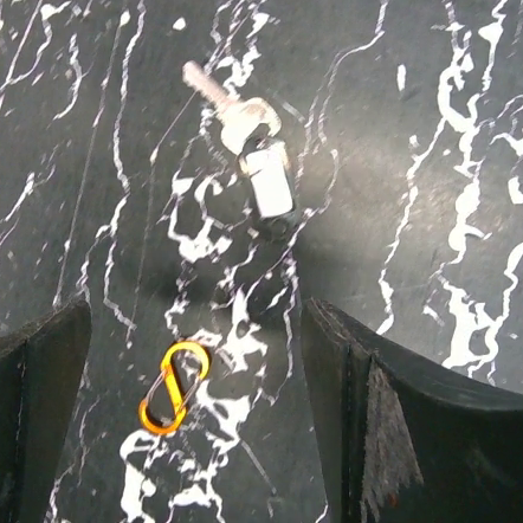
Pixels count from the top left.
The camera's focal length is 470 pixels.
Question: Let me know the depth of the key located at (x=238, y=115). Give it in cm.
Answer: 21.3cm

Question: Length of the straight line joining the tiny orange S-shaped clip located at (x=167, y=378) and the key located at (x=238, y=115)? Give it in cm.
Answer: 12.9cm

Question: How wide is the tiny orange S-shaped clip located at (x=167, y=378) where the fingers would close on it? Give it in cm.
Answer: 1.9cm

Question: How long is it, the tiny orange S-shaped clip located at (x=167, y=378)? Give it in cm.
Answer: 5.2cm

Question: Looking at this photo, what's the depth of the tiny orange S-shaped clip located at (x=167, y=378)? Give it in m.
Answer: 0.227m

